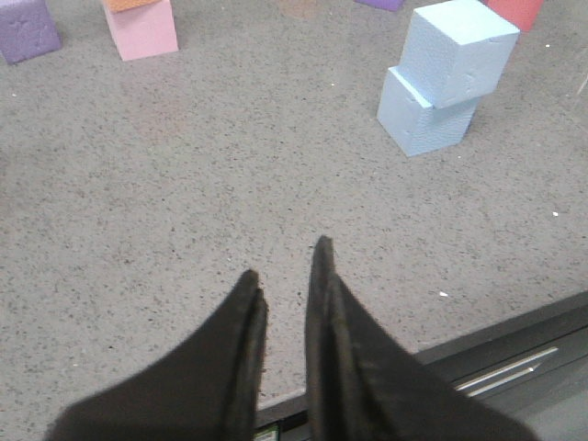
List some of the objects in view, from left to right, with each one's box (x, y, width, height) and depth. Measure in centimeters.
1. purple cube: [0, 0, 62, 64]; 47.2 cm
2. pink cube: [103, 0, 75, 61]; 48.3 cm
3. light blue cube: [378, 67, 101, 89]; 39.3 cm
4. light blue cube: [399, 0, 121, 108]; 33.7 cm

